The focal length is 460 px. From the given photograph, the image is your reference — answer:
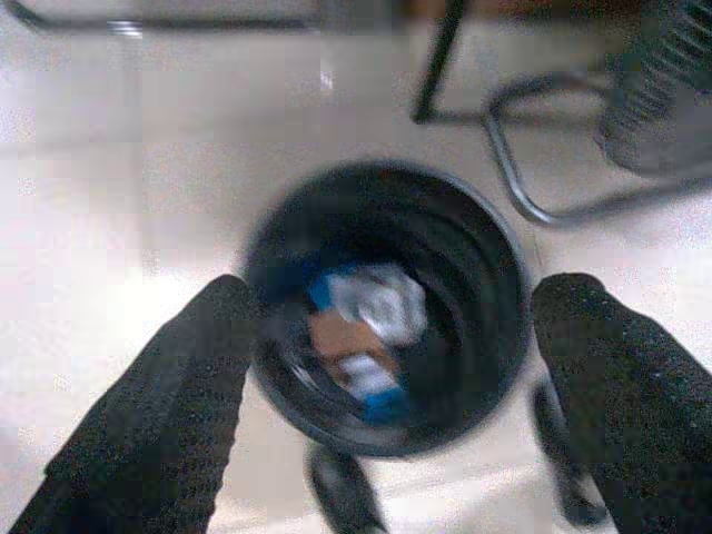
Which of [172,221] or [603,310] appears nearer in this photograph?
[603,310]

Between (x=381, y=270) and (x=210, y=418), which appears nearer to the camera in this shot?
(x=210, y=418)

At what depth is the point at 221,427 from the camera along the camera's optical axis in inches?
2.94

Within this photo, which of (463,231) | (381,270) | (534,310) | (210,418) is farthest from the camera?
(381,270)

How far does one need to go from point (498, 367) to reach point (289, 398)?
174 millimetres

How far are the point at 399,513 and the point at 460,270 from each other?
0.31m

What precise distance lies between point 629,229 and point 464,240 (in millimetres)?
348

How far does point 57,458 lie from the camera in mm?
61

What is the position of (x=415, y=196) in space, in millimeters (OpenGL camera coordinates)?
(51, 62, -417)

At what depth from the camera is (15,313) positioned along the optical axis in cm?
54.3

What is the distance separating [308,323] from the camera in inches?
20.81

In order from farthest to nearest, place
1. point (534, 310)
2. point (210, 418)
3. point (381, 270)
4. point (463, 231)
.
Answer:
point (381, 270) > point (463, 231) > point (534, 310) > point (210, 418)

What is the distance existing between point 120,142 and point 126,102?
0.06 metres

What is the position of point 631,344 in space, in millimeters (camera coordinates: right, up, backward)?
(44, -13, -72)

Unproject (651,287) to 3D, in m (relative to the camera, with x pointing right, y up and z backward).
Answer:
(0.411, -0.034, -0.629)

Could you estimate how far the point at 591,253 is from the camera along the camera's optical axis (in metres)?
0.62

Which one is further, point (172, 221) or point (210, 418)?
point (172, 221)

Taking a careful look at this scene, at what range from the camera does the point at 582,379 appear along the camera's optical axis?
0.08m

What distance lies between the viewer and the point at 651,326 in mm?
76

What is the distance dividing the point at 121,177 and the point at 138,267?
0.12 meters

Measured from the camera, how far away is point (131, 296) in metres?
0.56

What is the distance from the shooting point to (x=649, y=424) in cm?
6.6

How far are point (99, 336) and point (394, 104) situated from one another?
1.604ft
